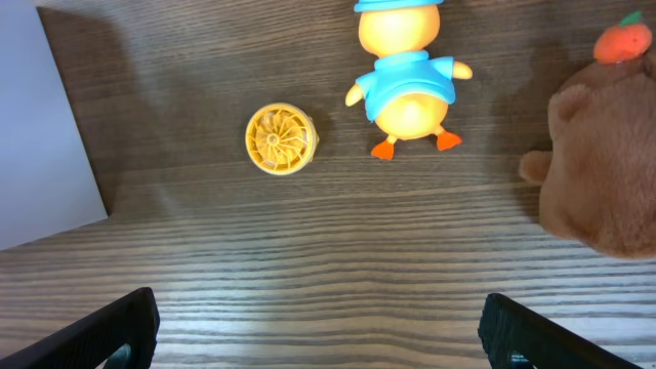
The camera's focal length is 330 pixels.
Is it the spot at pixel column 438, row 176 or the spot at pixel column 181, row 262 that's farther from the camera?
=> the spot at pixel column 181, row 262
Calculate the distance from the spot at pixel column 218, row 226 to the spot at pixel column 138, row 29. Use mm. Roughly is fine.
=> approximately 174mm
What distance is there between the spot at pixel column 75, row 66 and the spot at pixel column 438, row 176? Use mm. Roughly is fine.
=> approximately 316mm
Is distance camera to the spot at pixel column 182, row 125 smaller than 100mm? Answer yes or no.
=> no
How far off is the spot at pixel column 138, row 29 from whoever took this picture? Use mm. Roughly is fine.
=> approximately 268mm
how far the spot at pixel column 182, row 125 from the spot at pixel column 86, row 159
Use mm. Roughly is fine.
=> approximately 97mm
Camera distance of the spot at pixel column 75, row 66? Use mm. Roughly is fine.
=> approximately 283mm
